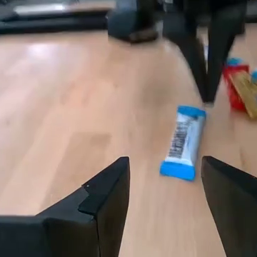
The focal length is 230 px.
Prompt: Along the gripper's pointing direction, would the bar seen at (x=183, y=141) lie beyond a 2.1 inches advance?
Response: yes

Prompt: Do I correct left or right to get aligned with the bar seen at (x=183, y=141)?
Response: right

